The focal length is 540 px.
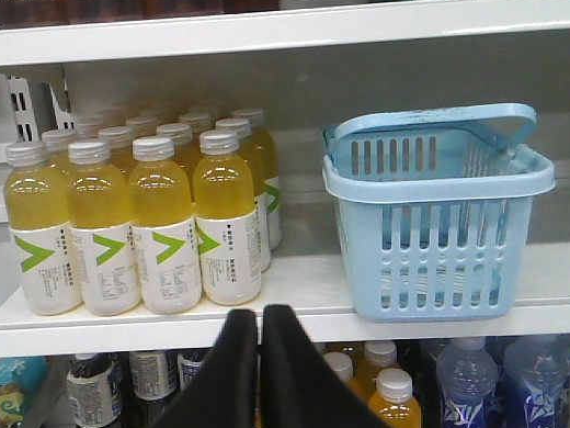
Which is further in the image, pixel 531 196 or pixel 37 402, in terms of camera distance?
pixel 37 402

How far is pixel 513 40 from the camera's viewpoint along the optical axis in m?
0.805

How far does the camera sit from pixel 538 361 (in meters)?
0.676

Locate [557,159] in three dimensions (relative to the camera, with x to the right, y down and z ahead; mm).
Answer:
(419, -84, 863)

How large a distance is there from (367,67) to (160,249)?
0.455m

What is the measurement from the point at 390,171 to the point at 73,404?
1.681 feet

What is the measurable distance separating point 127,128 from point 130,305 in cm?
19.7

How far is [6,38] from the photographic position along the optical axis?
0.445 m

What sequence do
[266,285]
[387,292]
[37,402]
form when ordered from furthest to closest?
[37,402], [266,285], [387,292]

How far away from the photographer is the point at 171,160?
0.546 metres

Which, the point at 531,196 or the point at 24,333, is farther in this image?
the point at 24,333

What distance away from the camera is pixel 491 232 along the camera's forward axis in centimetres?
49.1

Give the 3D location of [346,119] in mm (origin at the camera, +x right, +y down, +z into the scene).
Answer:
(96, -147, 846)

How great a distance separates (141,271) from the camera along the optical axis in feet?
1.821

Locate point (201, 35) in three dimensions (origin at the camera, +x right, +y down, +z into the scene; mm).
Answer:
(-72, -152, 457)

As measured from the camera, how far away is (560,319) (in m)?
0.565

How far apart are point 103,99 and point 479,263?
60.9 centimetres

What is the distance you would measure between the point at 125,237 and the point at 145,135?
0.143 m

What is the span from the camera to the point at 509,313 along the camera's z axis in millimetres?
560

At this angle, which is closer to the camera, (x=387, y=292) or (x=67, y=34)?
(x=67, y=34)

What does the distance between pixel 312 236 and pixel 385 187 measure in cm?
30.1

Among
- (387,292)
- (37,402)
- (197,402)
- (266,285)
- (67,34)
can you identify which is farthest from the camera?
(37,402)

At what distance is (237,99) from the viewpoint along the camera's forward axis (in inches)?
33.06
